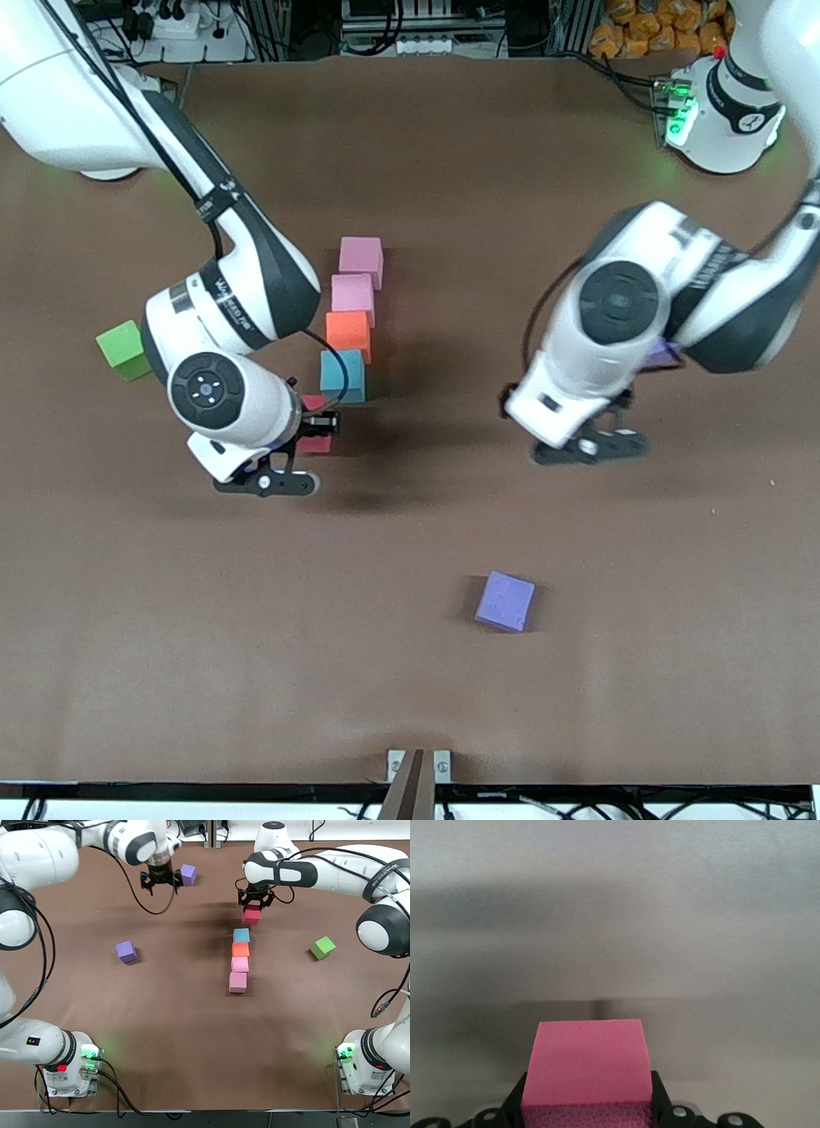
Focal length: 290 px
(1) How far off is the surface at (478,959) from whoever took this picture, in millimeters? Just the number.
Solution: 211
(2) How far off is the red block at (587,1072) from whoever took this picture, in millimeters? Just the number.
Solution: 136
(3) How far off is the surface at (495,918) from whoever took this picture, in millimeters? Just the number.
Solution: 201
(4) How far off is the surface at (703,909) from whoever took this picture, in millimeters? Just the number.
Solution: 192
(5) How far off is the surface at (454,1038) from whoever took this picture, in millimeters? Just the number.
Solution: 234
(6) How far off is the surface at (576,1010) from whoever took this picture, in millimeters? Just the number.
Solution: 220
